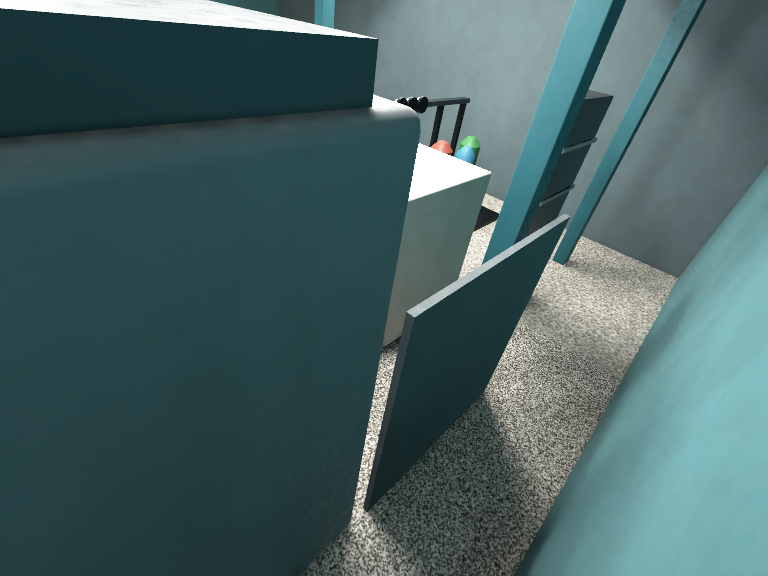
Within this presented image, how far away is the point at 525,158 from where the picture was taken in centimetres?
219.7

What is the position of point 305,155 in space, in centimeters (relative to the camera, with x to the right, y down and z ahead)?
(-14.0, -23.7, 64.0)

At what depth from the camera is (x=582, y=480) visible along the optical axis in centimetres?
221.8

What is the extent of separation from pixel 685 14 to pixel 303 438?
512.9cm

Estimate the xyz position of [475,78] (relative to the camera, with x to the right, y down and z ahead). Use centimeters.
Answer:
(165.9, -379.8, 648.8)

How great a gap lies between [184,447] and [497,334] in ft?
6.78

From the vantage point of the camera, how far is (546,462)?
9.352 feet

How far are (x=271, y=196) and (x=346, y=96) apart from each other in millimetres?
254

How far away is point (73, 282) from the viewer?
48.1 cm

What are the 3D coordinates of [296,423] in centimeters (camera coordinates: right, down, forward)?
(-27.4, 42.4, 112.1)

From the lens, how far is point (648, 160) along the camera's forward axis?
5.18 metres

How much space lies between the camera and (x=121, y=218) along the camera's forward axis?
48.3 cm

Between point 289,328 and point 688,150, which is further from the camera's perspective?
point 688,150

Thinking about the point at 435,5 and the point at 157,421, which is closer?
the point at 157,421

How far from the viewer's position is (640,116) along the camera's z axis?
4066 mm

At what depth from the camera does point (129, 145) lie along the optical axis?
1.522ft

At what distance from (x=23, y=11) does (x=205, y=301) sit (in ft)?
1.38

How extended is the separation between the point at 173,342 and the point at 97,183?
0.993 ft

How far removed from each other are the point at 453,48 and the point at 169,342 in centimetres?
762.1

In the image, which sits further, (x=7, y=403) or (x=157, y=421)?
(x=157, y=421)

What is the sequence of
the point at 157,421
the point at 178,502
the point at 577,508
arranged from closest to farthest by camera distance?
the point at 157,421, the point at 178,502, the point at 577,508

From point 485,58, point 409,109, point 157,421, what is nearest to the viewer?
point 157,421

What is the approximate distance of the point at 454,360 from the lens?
2008mm
